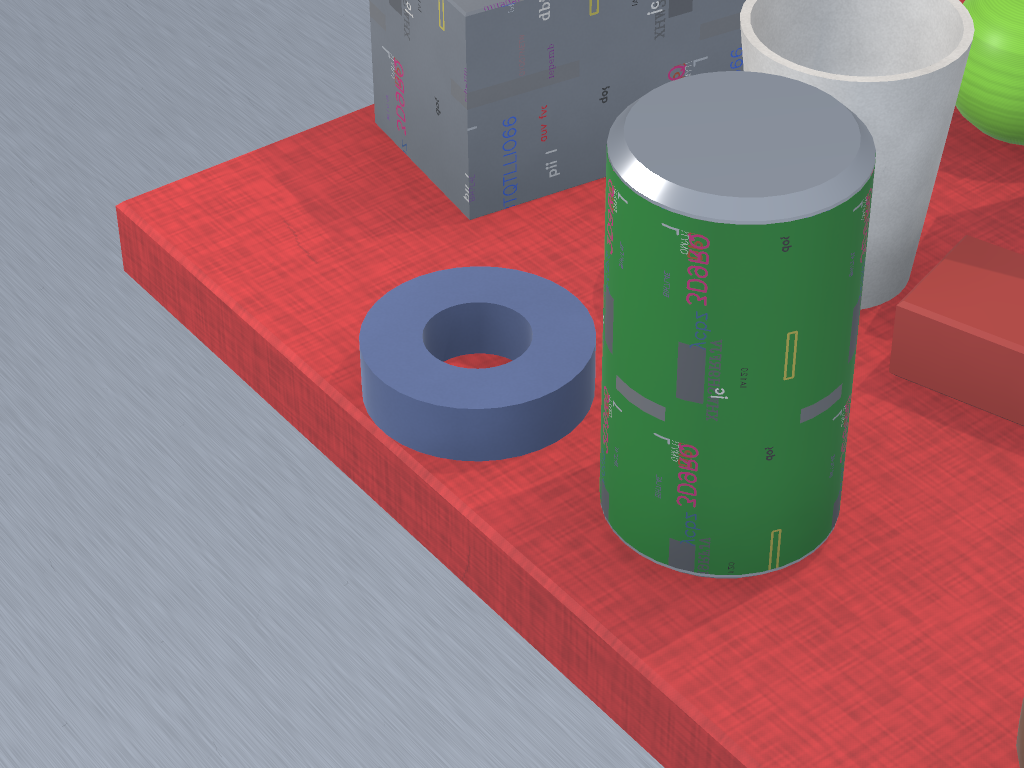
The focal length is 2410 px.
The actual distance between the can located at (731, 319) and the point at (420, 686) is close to 1.219 m.
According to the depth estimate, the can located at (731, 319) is 0.586 m from the camera.
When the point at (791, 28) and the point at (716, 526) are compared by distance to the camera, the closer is the point at (716, 526).
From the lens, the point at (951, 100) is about 0.699 m away.
